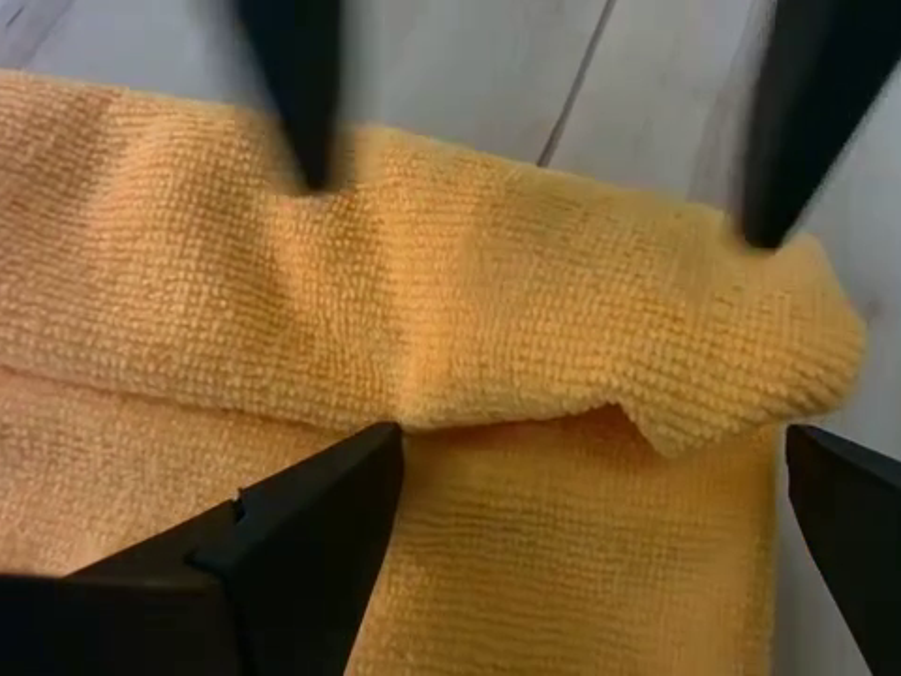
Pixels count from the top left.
<question>How far is the towel @ (194,318) from the end effector fingertips?</question>
<answer>73 mm</answer>
